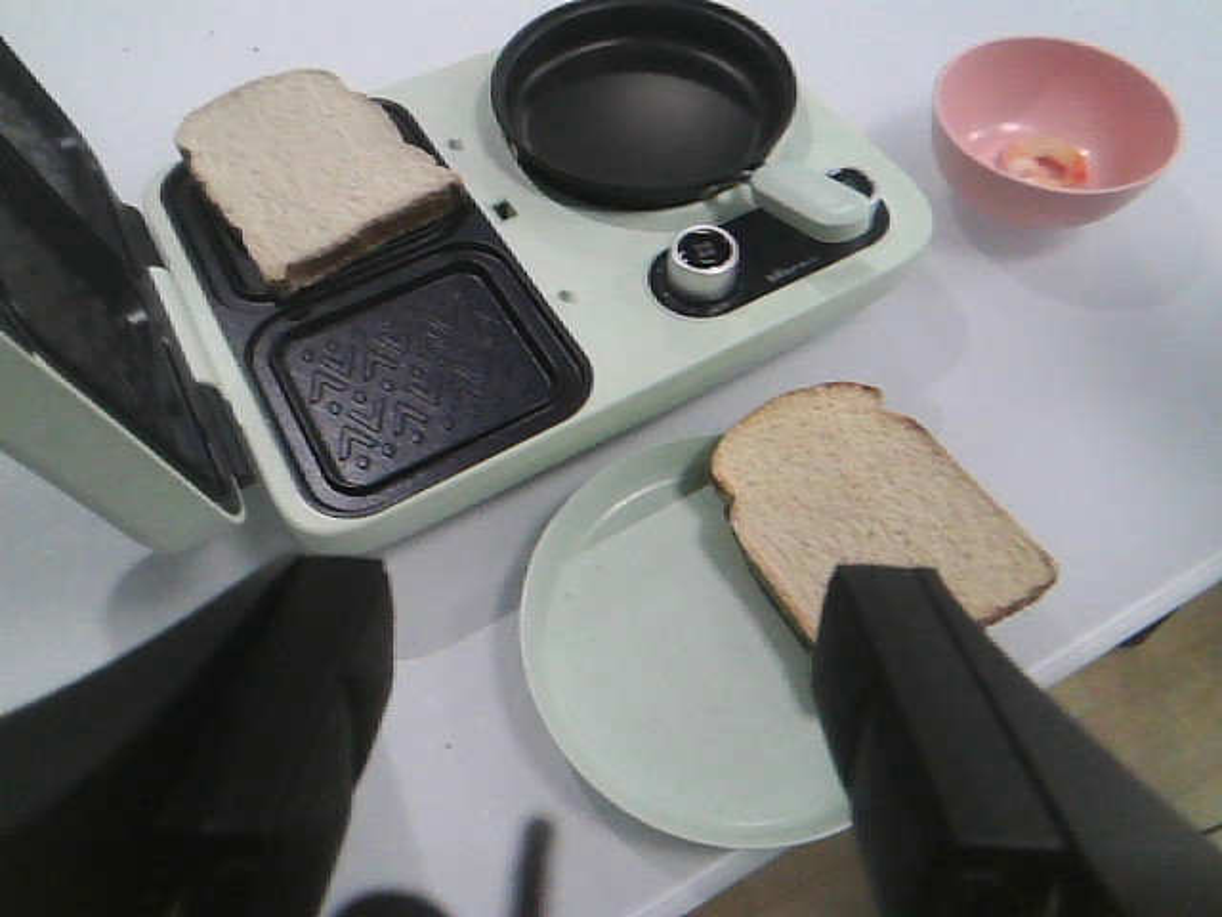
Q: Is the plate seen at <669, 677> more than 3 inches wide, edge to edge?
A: yes
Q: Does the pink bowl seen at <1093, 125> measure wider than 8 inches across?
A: no
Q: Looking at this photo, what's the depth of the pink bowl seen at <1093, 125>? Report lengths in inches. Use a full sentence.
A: In this image, the depth of the pink bowl seen at <1093, 125> is roughly 22.3 inches.
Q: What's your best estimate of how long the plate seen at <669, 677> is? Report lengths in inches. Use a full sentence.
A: Along its longest axis, the plate seen at <669, 677> measures 6.5 inches.
